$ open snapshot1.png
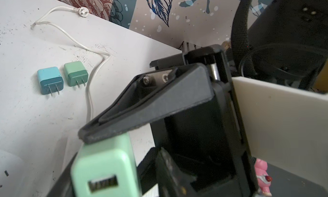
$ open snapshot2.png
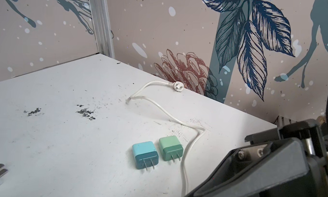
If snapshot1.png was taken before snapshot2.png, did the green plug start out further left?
yes
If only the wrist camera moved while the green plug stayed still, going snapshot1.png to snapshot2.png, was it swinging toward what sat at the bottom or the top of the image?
the top
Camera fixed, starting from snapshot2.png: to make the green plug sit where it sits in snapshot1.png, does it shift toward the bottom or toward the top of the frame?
toward the top
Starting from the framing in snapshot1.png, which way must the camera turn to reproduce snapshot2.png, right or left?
left
